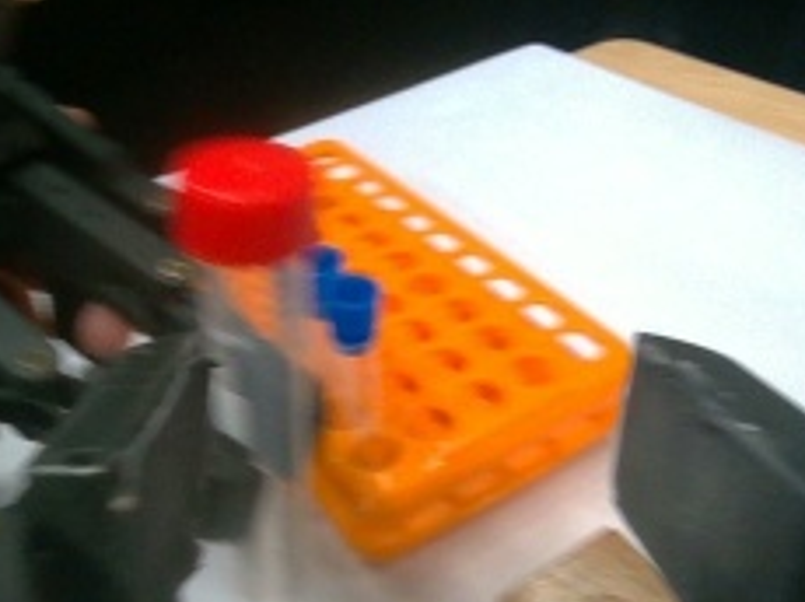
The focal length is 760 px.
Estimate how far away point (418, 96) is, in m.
0.58
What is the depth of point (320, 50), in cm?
110.8
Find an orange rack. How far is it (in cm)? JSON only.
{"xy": [502, 362], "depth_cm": 28.4}
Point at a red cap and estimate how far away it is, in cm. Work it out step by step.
Position in the image: (243, 197)
Edge pixels: (176, 201), (309, 201)
Size in pixels = 309 - 176 = 133 px
True size ≈ 1.9 cm
Depth = focal length × true size / size in pixels = 760 × 1.9 / 133 = 10.9 cm
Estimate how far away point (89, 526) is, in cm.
7.1
